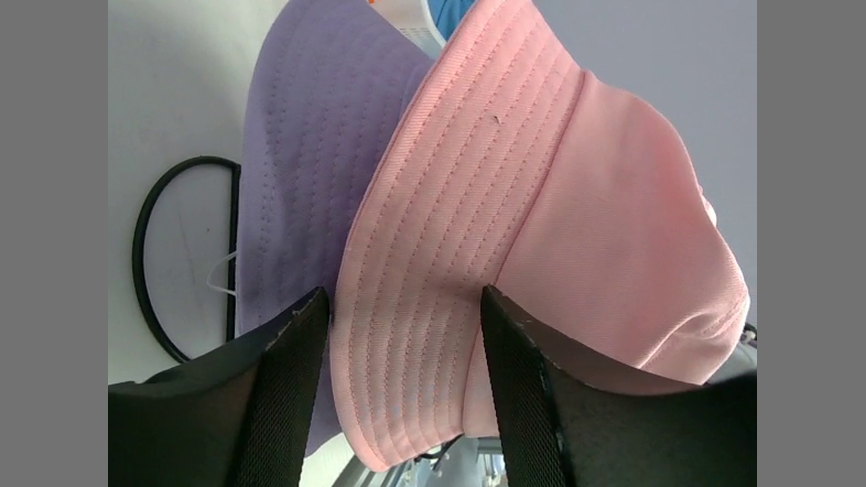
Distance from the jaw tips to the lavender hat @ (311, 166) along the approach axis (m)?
0.031 meters along the approach axis.
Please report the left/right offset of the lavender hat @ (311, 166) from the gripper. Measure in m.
From here, 0.031 meters left.
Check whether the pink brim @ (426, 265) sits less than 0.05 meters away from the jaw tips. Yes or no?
yes
